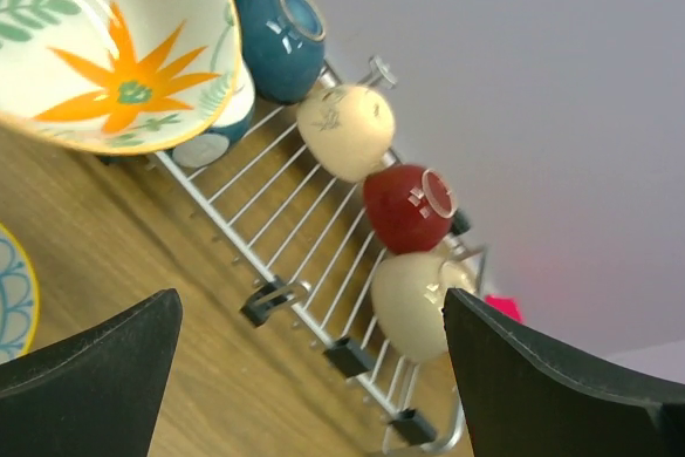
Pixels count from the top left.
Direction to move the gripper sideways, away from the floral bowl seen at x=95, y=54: right.
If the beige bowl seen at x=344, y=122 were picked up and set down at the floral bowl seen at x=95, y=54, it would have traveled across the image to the left.
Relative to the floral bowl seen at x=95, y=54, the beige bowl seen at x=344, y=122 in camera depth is farther.
